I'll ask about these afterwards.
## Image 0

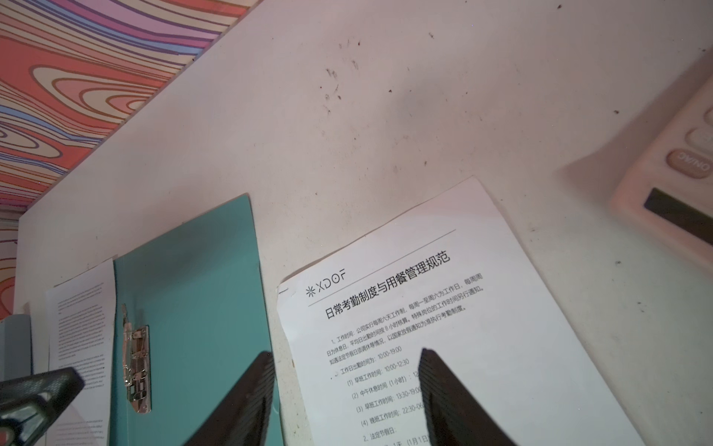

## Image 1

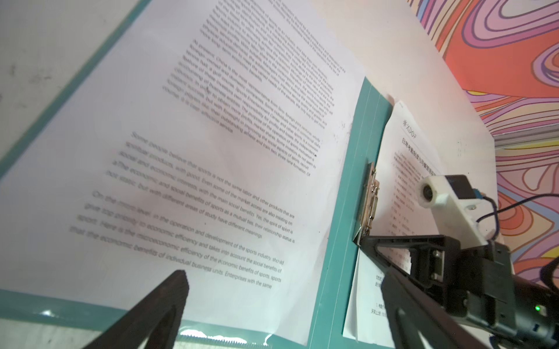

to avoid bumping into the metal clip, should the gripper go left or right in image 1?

left

